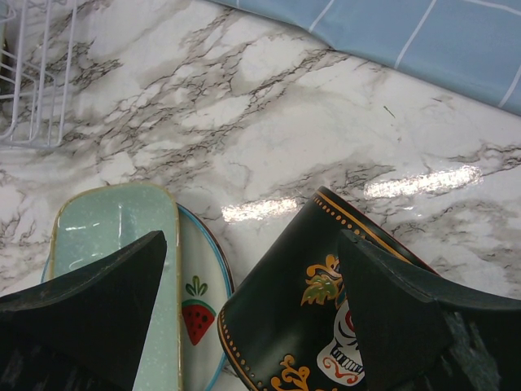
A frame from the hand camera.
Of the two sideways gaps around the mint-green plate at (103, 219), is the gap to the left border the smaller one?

yes

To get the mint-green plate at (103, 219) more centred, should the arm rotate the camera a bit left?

yes

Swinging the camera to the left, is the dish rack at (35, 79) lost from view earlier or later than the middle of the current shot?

later

